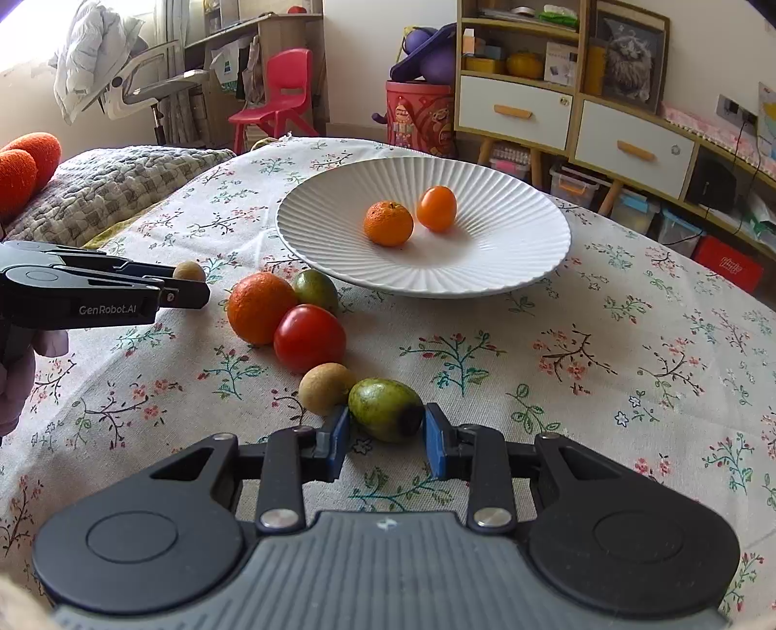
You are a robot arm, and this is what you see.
[request] If the white ribbed plate near (509, 252) were dragged vertically to the bottom of the photo, would the bottom-right quarter contain it?
A: yes B: no
[reply] A
[request] Sliding the white ribbed plate near (509, 252) straight sideways out of the frame, which way is the longer trip, left or right?
A: right B: left
[reply] B
[request] Which way should a wrist camera swing, left or right, to re-center its view from the smaller smooth orange fruit near (436, 208) to the green citrus?
A: left B: right
[reply] A
